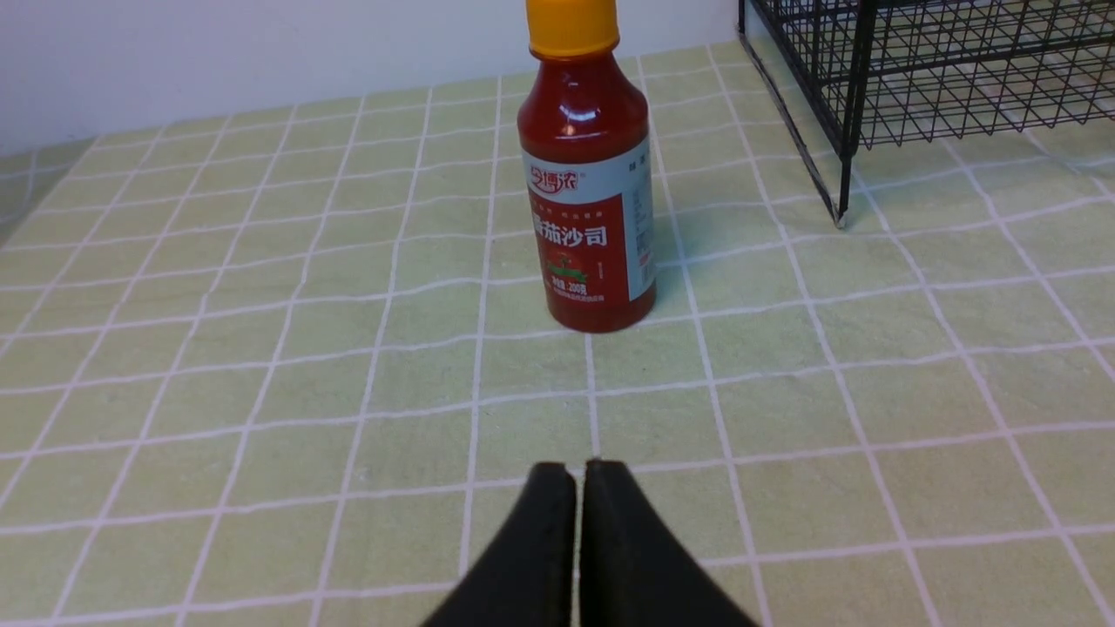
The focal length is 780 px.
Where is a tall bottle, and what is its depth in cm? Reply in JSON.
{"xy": [582, 114], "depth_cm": 28.4}
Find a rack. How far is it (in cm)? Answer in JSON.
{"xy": [958, 42], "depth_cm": 49.8}
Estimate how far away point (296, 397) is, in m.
0.34
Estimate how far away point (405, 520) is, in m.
0.29
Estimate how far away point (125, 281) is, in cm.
42.5
